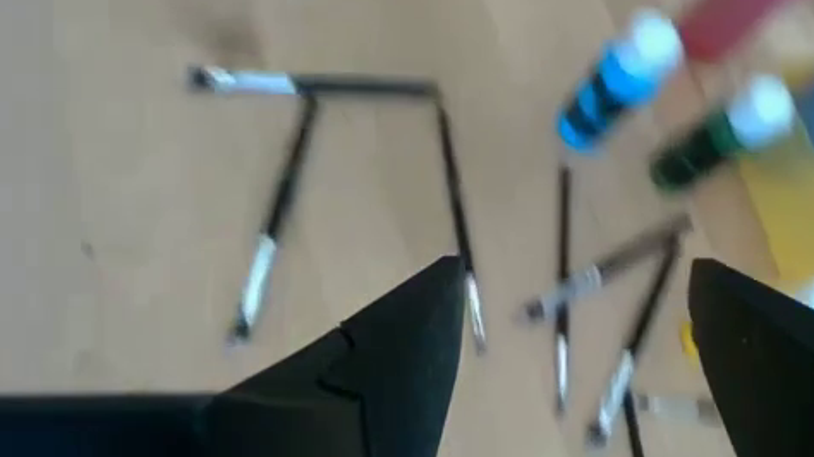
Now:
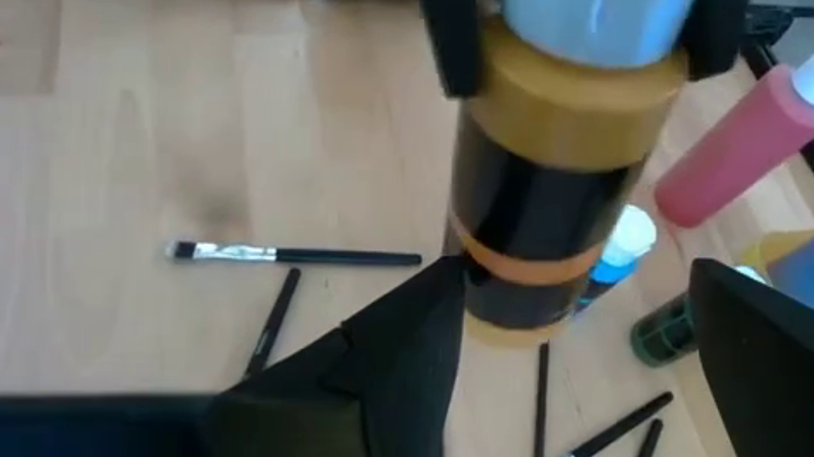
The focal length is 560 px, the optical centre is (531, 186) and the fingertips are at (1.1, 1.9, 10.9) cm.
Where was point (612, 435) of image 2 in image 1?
[630, 259]
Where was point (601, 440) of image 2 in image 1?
[621, 262]
